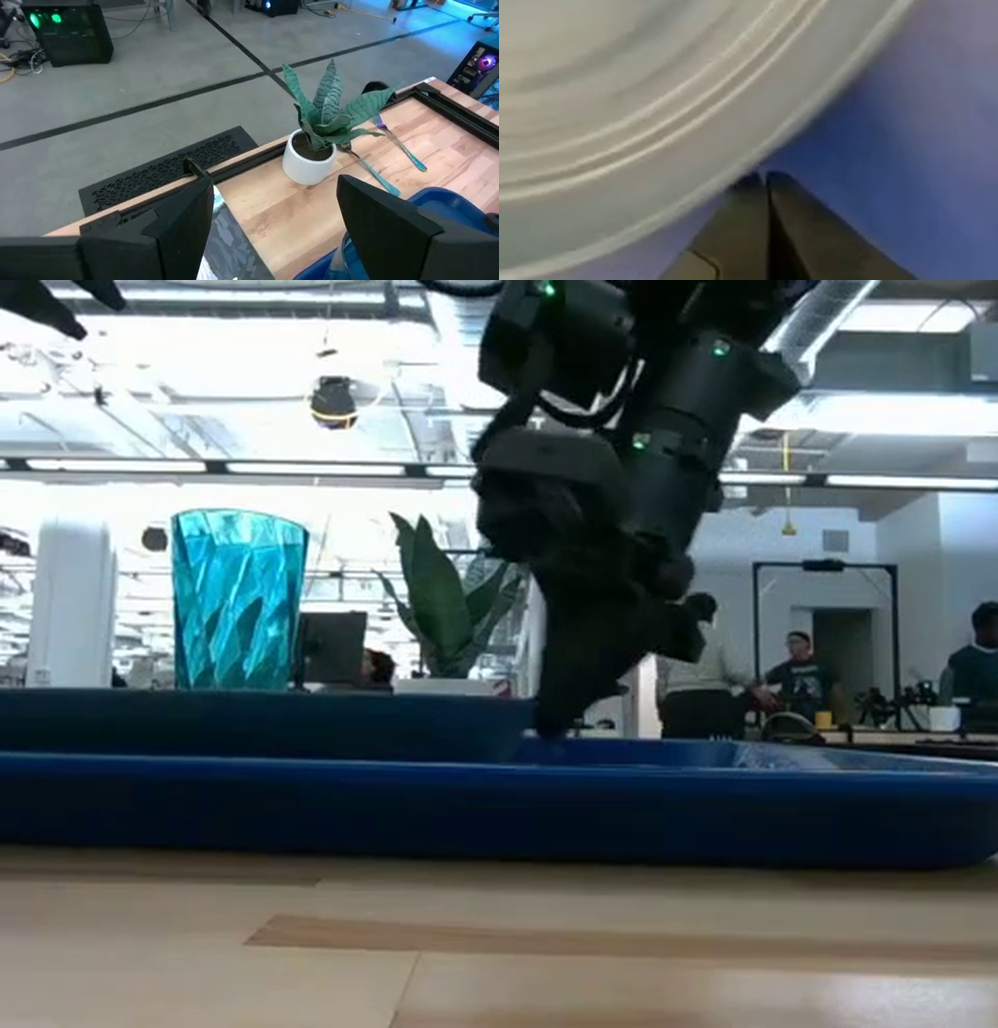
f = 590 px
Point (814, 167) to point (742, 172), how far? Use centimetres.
roughly 2.4 cm

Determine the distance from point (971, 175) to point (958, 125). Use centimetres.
roughly 1.0 cm

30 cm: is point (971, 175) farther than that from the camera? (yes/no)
no

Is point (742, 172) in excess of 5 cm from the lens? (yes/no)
yes

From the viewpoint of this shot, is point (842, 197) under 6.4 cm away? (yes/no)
no

